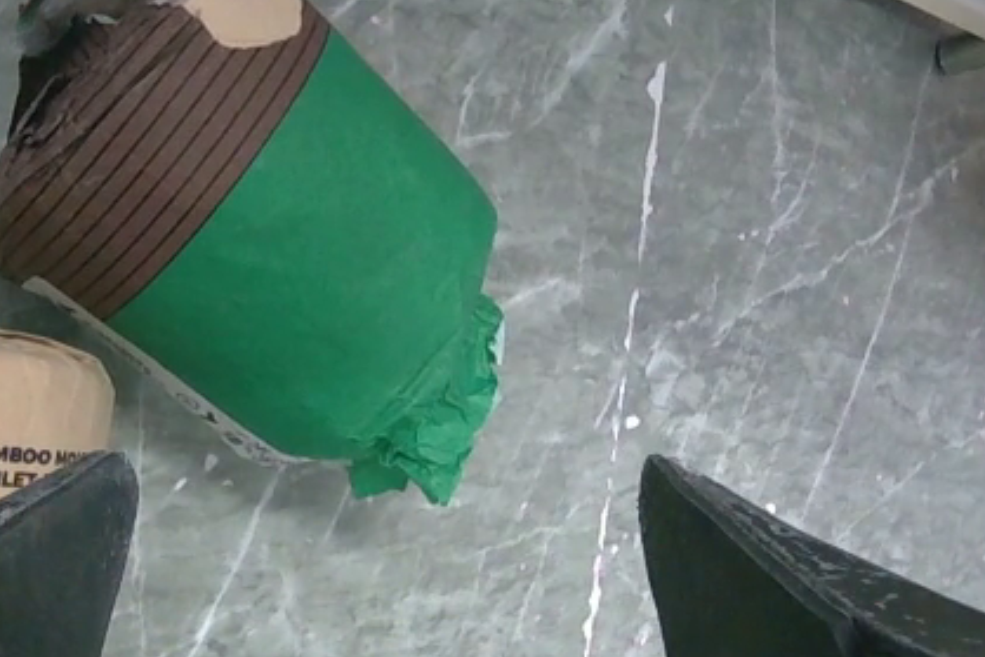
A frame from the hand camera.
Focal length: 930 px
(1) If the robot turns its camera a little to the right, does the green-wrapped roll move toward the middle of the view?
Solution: no
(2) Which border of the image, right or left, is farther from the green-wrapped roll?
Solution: right
